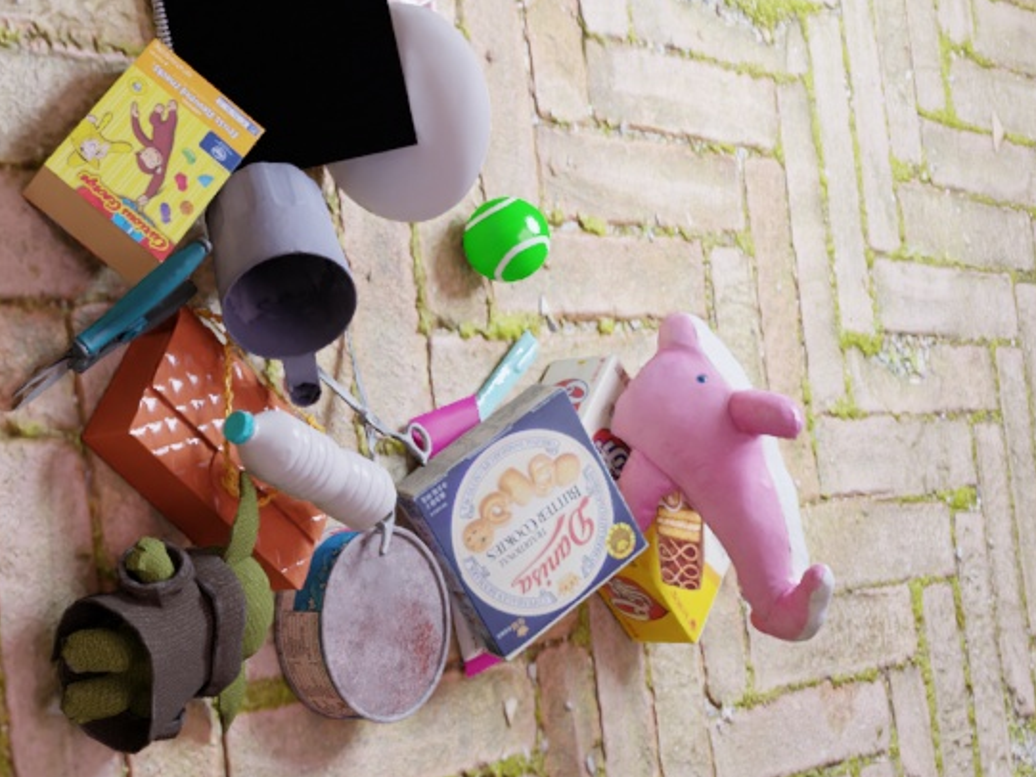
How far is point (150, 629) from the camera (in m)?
0.993
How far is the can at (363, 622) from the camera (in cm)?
118.2
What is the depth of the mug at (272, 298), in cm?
111.2
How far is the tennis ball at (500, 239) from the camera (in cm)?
132.8
